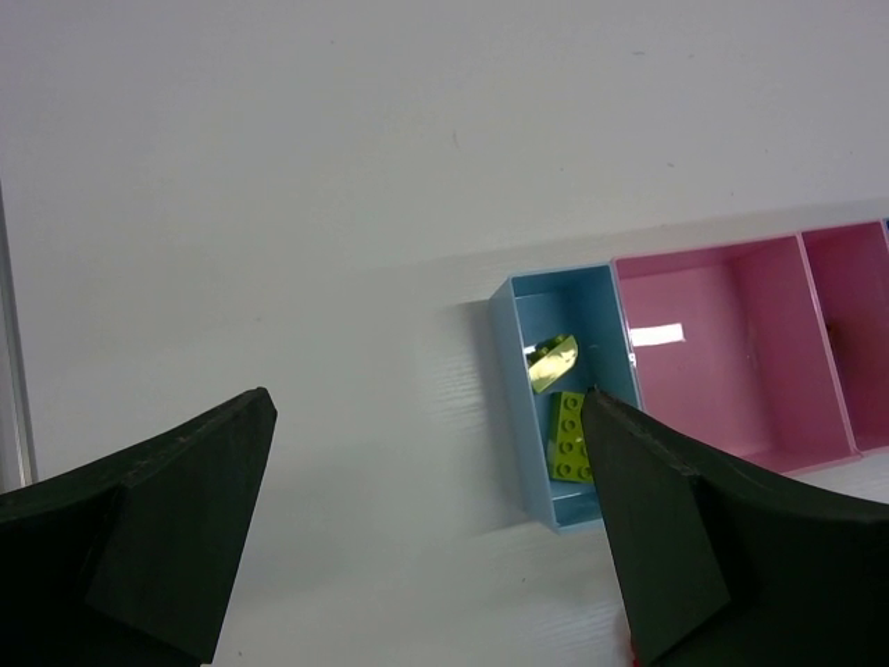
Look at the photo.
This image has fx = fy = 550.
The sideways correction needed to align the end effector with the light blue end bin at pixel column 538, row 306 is 0.08 m right.
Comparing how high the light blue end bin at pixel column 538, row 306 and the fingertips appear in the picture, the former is higher.
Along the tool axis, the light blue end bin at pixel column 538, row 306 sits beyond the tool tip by 0.21 m.
